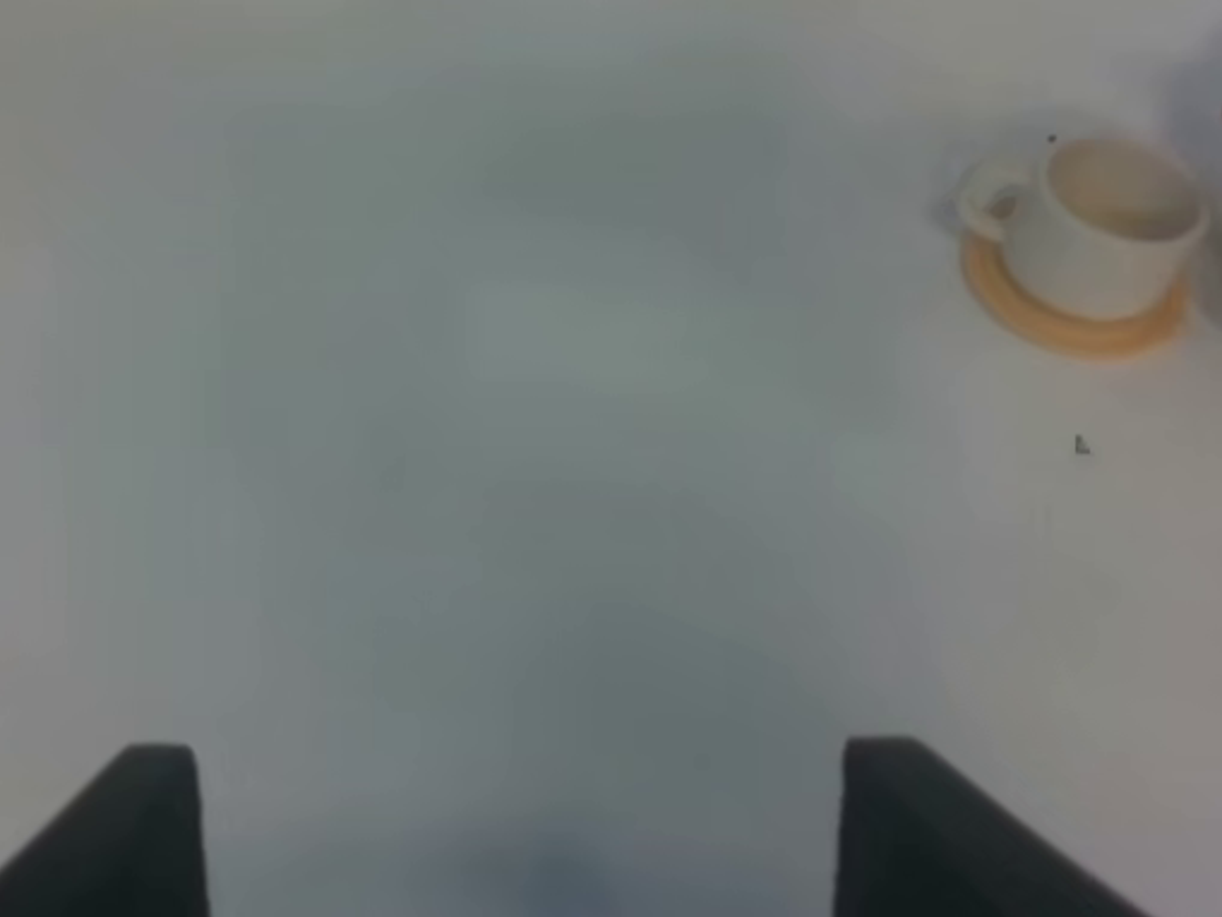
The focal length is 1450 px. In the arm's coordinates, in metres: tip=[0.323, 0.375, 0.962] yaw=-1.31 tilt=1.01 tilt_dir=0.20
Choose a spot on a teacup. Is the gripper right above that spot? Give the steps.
Teacup: at (1103, 224)
Going straight down, the gripper lands: below the picture
Gap right in the picture: about 0.222 m
Gap up in the picture: about 0.279 m
Picture right, in the arm's axes = (cos(yaw), sin(yaw)) = (cos(-1.31), sin(-1.31)) = (0.258, -0.966)
Picture up, in the arm's axes = (-sin(yaw), cos(yaw)) = (0.966, 0.258)
Move = gap right * picture right + gap up * picture up = 0.222 * (0.258, -0.966) + 0.279 * (0.966, 0.258) = (0.327, -0.142) m
New position = tip + move = (0.323, 0.375) + (0.327, -0.142) = (0.650, 0.233) m
Distance to move = sqrt(0.327^2 + (-0.142)^2) = 0.357 m
Lined up (within 0.02 m)? 0.357 >= 0.02, so no
